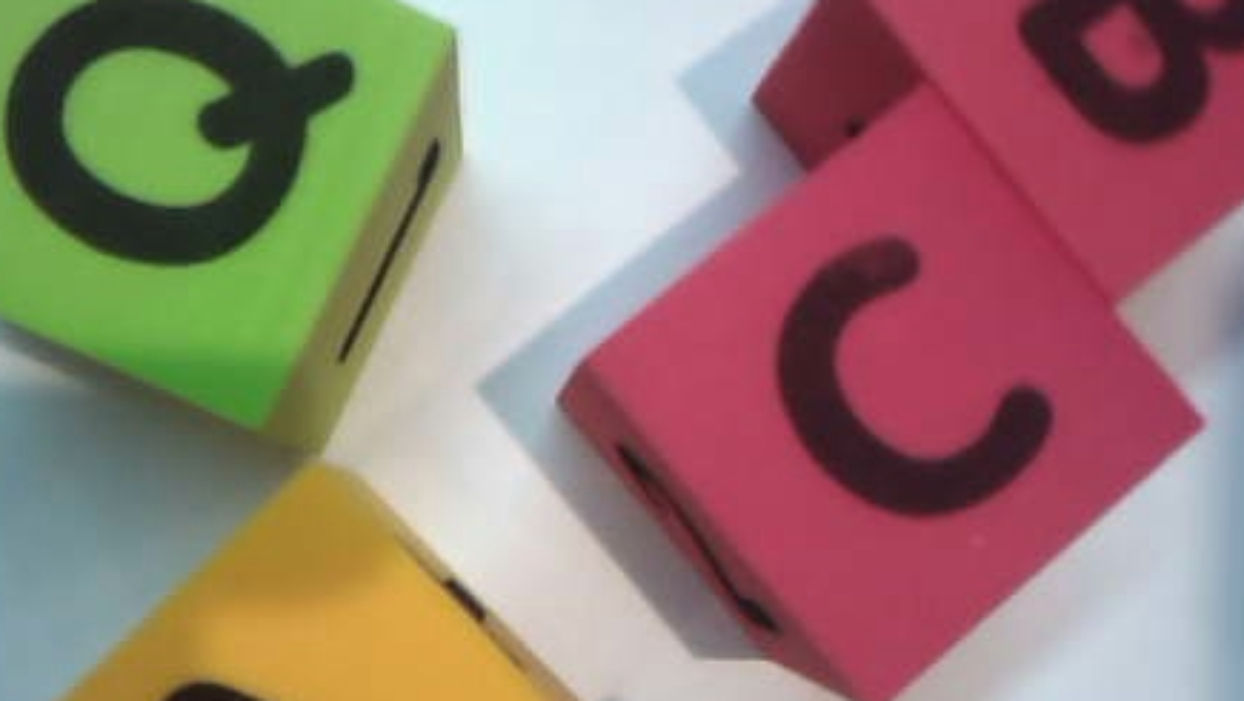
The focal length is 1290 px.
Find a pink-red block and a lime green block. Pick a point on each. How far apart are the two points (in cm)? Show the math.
Pink-red block: at (876, 410), depth: about 14.3 cm
Lime green block: at (158, 138), depth: about 13.9 cm
Offset across the image: about 8.3 cm
Depth offset = 14.3 - 13.9 = 0.4 cm
Distance = sqrt(offset across the image^2 + depth offset^2) = sqrt(8.3^2 + 0.4^2) = 8.3 cm
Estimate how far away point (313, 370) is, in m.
0.151
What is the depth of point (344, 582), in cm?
13.6
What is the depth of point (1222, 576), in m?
0.196
